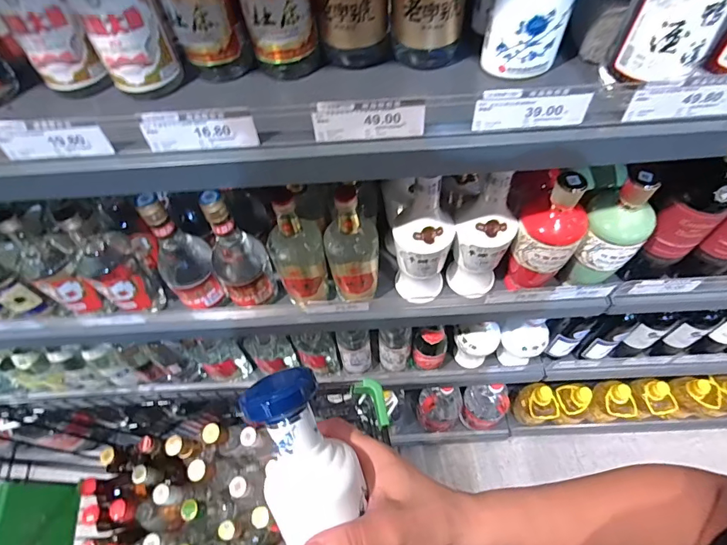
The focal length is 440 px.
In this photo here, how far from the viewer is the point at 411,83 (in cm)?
48.0

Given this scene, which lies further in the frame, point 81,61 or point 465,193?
point 465,193

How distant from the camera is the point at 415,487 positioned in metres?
0.301

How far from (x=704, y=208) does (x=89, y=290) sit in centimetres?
85.4

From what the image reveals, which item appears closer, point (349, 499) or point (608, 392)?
point (349, 499)

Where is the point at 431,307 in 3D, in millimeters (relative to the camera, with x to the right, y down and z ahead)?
(113, 57, 719)

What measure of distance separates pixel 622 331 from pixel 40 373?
46.34 inches

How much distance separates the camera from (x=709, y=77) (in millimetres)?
371

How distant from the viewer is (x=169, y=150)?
0.415 metres

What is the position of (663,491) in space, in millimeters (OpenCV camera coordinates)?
(224, 164, 326)

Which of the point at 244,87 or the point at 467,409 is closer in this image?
the point at 244,87

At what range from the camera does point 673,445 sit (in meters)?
1.345

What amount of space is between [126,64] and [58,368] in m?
0.729

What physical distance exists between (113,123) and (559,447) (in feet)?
4.677

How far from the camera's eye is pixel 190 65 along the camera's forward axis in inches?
18.63

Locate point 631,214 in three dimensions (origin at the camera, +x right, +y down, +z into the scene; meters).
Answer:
(0.344, -0.074, 0.560)

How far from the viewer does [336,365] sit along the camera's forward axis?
39.60 inches

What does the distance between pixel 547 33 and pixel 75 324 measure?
0.774 m

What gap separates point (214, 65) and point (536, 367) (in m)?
0.868

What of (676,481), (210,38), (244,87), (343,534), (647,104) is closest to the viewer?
(343,534)

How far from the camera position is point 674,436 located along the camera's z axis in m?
1.356

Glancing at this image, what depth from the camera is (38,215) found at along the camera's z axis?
666mm

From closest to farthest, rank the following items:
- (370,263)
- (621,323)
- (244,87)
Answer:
(244,87) → (370,263) → (621,323)
